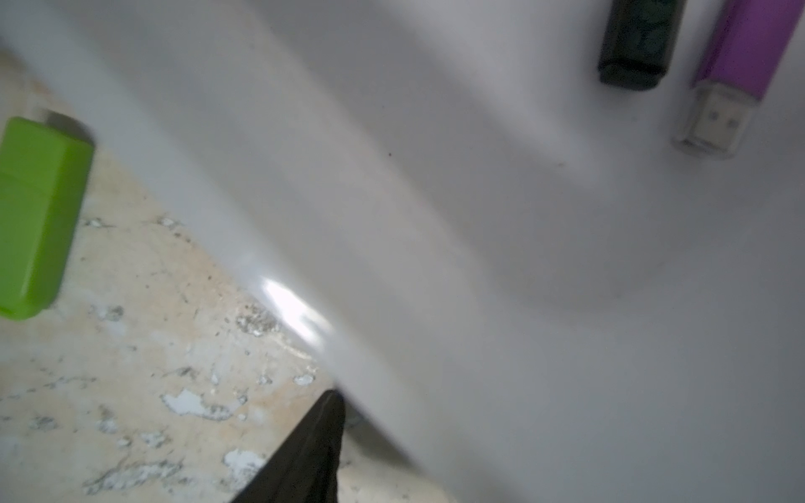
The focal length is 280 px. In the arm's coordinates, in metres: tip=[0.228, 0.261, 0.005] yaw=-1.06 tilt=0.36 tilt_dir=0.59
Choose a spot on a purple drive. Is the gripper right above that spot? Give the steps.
Purple drive: pixel (722, 68)
Spot straight below the gripper: (409, 408)
Offset right in the image ≈ 0.081 m
Offset up in the image ≈ 0.096 m
Image right, in the arm's axes = (cos(yaw), sin(yaw)) = (cos(-1.06), sin(-1.06)) = (0.489, -0.872)
Image up, in the arm's axes = (-sin(yaw), cos(yaw)) = (0.872, 0.489)
Move = offset right * image right + offset up * image up = 0.081 * (0.489, -0.872) + 0.096 * (0.872, 0.489) = (0.123, -0.024) m
Goal = tip + move = (0.228, 0.261) + (0.123, -0.024) = (0.351, 0.237) m
Distance to move = sqrt(0.123^2 + (-0.024)^2) = 0.125 m
Lined up (within 0.02 m)? 0.125 >= 0.02, so no
